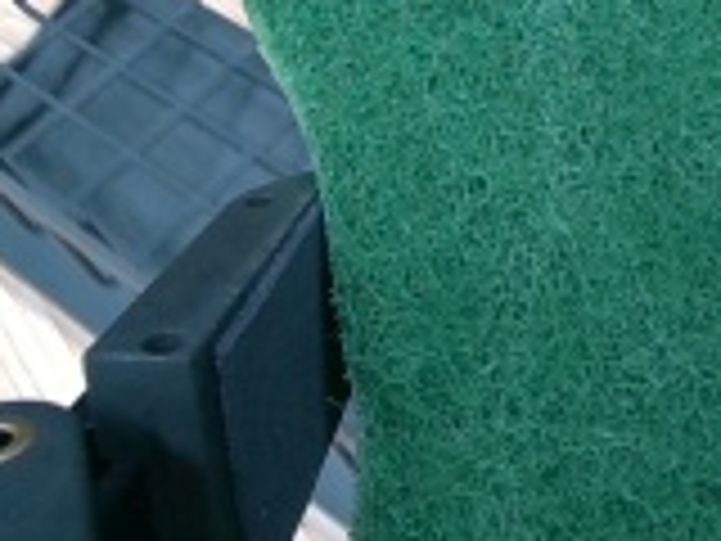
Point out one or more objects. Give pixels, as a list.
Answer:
- basket (20, 51)

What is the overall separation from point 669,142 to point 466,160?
1.7cm

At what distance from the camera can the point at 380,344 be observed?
0.277 feet

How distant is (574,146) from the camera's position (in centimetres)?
8.0

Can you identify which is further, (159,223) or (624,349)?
(159,223)

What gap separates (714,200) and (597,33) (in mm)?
18

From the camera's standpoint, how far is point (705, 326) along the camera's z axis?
0.251 feet

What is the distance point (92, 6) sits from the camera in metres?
0.317

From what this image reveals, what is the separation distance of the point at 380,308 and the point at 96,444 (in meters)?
0.024

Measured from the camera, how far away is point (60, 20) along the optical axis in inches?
12.17

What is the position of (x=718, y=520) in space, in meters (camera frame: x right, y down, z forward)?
(0.028, 0.020, 0.074)

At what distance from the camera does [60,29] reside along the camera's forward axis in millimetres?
307

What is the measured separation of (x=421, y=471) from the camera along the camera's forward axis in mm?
81

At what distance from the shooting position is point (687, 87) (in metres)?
0.079

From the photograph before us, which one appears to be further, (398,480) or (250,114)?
(250,114)

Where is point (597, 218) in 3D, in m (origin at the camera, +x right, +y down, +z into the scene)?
(0.019, -0.004, 0.079)
